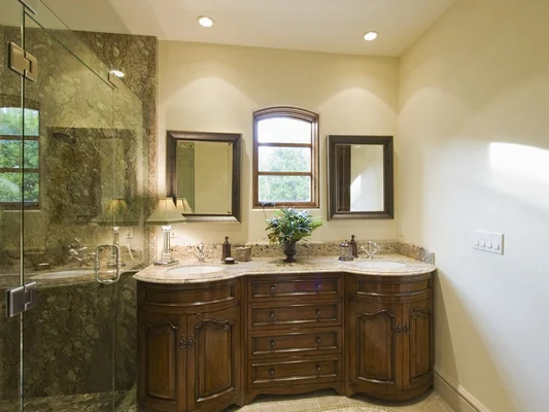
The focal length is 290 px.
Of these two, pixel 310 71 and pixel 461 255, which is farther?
pixel 310 71

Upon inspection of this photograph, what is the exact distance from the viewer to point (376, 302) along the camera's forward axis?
2022 mm

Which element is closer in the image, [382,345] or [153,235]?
[382,345]

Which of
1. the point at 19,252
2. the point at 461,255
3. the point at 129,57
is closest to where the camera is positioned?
the point at 19,252

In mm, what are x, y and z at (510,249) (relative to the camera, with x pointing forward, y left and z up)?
(1566, -1292, -240)

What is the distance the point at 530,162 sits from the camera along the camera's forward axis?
1447 millimetres

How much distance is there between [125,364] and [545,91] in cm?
304

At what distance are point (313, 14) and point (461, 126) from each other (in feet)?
4.33

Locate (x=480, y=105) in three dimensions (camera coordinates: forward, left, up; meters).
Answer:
(1.77, -1.27, 0.62)

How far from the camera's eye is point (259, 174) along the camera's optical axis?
263 centimetres

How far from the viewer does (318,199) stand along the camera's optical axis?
2670mm

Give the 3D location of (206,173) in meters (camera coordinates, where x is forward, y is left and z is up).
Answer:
(2.53, 0.58, 0.28)

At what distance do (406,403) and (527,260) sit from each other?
4.31 feet

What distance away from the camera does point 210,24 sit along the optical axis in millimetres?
2276

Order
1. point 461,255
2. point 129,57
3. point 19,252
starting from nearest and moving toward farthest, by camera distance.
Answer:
point 19,252 → point 461,255 → point 129,57

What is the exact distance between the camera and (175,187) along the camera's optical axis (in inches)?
98.5

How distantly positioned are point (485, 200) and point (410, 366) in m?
1.23

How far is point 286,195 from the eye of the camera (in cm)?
268

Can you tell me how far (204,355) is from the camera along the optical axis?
1904 mm

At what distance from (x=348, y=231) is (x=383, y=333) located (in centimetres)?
93

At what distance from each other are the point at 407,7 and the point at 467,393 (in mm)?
2653

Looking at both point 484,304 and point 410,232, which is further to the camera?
point 410,232

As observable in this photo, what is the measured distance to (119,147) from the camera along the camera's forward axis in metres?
2.21
